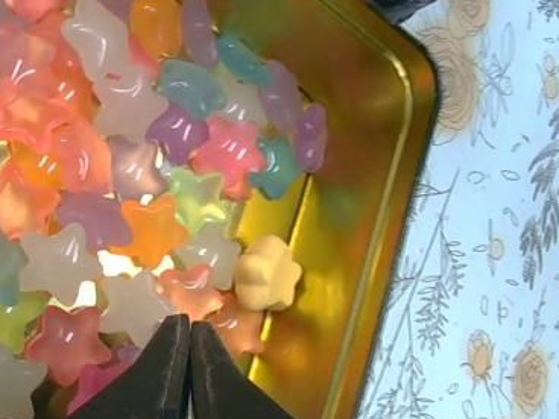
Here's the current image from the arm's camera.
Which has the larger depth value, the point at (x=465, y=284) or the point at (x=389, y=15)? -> the point at (x=465, y=284)
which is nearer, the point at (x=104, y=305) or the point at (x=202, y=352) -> the point at (x=202, y=352)
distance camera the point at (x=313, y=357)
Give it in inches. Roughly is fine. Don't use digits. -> six inches
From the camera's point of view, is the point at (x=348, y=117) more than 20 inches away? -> no
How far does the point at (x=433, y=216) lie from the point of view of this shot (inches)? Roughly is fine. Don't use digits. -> ten inches
